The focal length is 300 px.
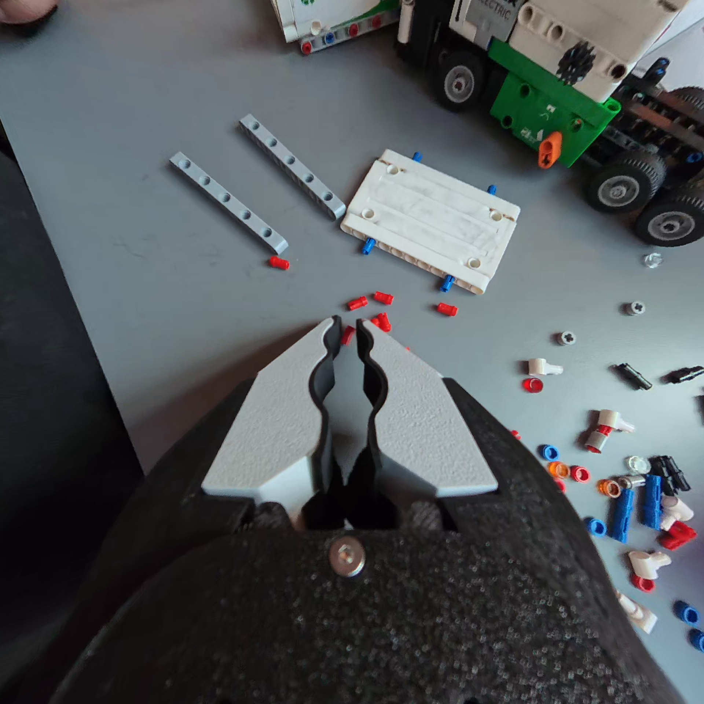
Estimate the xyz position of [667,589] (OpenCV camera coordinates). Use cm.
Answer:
(14.4, 10.9, 13.5)

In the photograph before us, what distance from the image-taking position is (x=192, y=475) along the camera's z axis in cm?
6.7

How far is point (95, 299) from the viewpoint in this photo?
0.520 feet

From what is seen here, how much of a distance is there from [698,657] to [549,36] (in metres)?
0.28

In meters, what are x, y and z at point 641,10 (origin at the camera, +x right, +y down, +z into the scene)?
(0.110, -0.130, 0.112)

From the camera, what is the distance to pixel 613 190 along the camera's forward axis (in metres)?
0.16

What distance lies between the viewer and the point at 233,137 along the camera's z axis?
7.17 inches

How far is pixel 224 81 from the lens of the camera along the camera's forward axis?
0.19 meters

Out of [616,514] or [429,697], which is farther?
[616,514]

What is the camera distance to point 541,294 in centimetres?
16.6

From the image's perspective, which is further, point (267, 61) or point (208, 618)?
point (267, 61)

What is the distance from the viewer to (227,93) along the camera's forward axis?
189mm

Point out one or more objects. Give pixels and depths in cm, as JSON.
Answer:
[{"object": "truck", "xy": [564, 68], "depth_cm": 12.9}]

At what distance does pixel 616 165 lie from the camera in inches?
6.10

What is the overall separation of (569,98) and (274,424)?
0.668 ft

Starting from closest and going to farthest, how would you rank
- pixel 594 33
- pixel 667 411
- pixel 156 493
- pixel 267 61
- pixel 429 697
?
pixel 429 697
pixel 156 493
pixel 594 33
pixel 667 411
pixel 267 61

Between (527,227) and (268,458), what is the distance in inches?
7.45

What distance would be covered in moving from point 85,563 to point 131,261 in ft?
0.47
